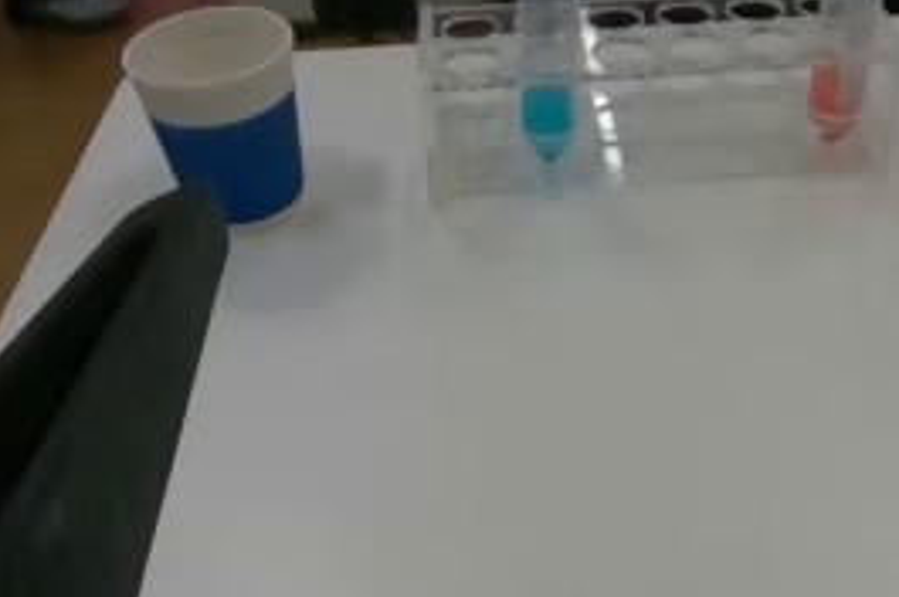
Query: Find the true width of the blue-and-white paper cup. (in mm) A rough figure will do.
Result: 64 millimetres
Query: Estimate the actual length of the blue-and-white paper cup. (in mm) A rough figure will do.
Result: 105 millimetres
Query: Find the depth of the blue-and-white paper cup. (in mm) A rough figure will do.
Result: 481 millimetres
